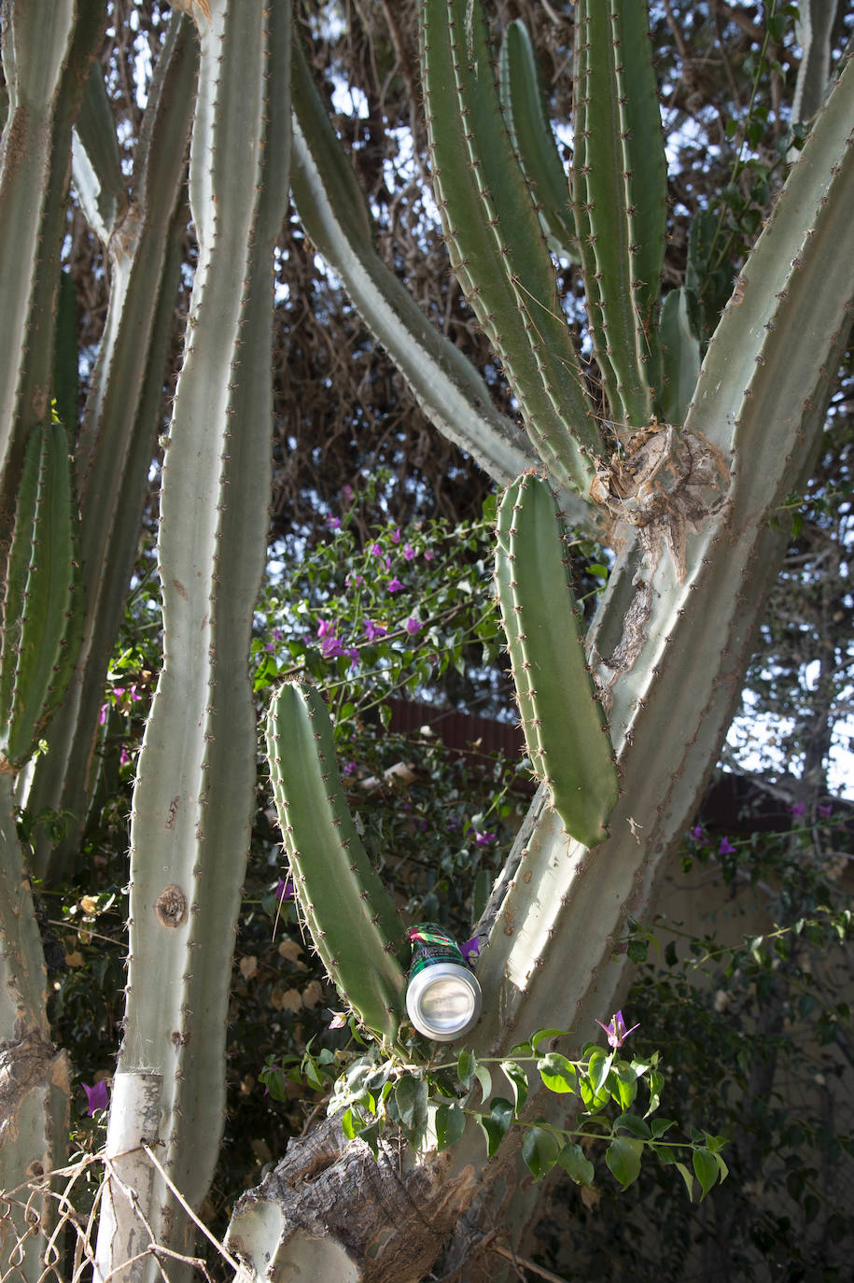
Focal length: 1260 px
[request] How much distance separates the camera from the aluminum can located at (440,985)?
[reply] The camera is 1025 mm from the aluminum can located at (440,985).
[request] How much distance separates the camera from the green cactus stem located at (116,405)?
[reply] The camera is 1563 mm from the green cactus stem located at (116,405).
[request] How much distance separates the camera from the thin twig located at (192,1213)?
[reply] The camera is 1032 mm from the thin twig located at (192,1213).
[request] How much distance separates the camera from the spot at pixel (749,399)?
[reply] The camera is 1121 mm from the spot at pixel (749,399).
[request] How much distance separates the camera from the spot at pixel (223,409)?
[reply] The camera is 1264 mm from the spot at pixel (223,409).
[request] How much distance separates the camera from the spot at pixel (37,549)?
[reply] The camera is 1353 mm from the spot at pixel (37,549).
